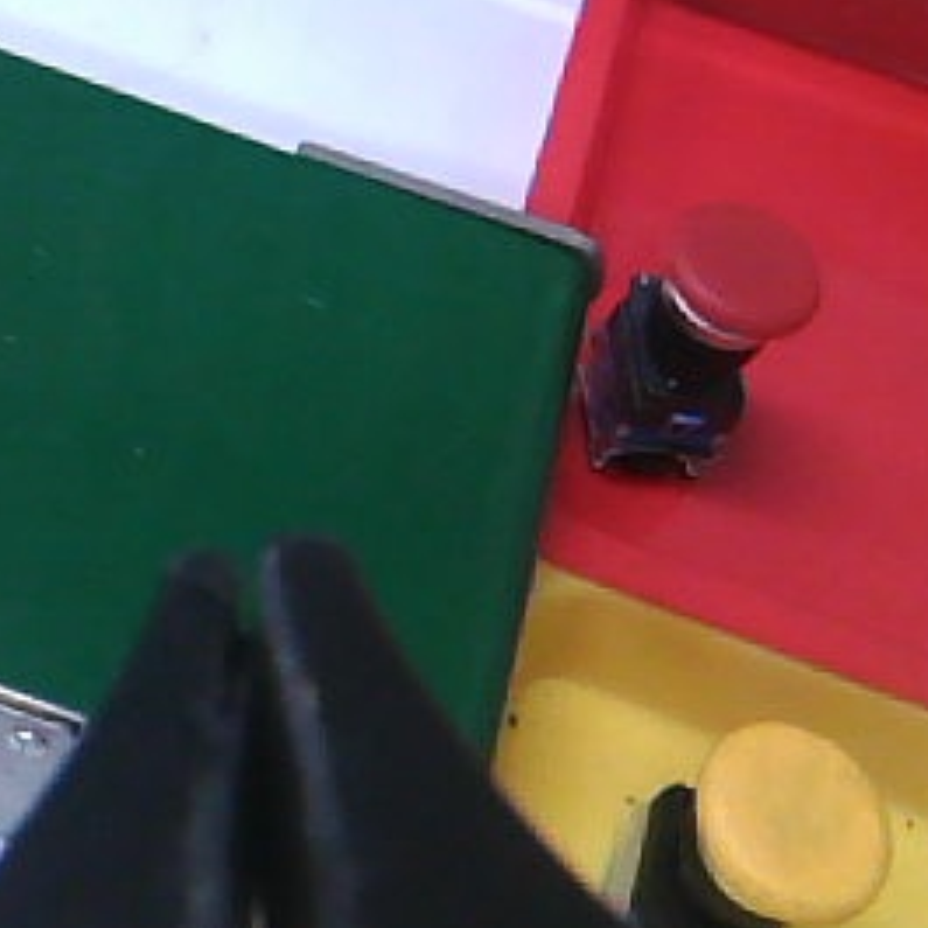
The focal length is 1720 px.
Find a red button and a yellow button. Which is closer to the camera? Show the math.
Red button: pixel (747, 271), depth ≈ 40.5 cm
Yellow button: pixel (793, 828), depth ≈ 32.9 cm
Comparison: 32.9 < 40.5
Answer: yellow button
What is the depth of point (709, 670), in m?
0.409
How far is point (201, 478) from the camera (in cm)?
36.1
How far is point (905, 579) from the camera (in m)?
0.453
